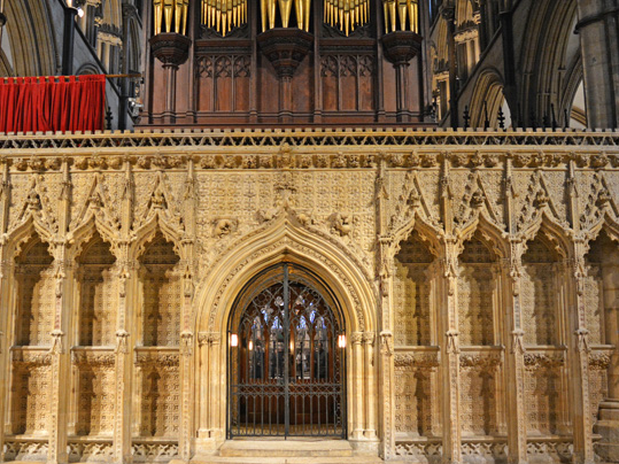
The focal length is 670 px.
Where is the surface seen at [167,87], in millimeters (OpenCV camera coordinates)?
(-3174, -3205, 14832)

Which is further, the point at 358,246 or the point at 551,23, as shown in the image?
the point at 551,23

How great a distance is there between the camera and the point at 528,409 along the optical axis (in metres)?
11.4

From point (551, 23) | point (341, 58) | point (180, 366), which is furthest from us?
point (551, 23)

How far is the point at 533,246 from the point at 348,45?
20.6 ft

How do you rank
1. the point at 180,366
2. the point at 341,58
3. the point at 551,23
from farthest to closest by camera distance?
1. the point at 551,23
2. the point at 341,58
3. the point at 180,366

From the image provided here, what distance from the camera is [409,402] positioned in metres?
11.4

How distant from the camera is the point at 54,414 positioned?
34.8 ft

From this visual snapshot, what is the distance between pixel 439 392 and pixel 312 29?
856 centimetres

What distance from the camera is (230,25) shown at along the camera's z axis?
15.2 metres

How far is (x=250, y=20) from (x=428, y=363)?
28.8ft

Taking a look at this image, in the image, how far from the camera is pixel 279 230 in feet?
36.7

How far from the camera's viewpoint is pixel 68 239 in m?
11.1

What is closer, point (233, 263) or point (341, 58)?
point (233, 263)

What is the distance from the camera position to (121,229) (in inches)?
437

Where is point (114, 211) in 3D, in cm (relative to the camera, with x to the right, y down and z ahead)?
(-332, -34, 1122)

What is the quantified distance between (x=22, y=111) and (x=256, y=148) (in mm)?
4452

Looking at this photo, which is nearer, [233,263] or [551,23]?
[233,263]

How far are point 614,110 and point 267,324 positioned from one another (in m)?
7.16

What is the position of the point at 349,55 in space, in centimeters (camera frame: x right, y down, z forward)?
(90, -395, 1515)

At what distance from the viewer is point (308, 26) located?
589 inches

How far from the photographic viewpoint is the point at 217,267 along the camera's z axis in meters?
11.0

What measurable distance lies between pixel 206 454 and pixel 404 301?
13.9ft
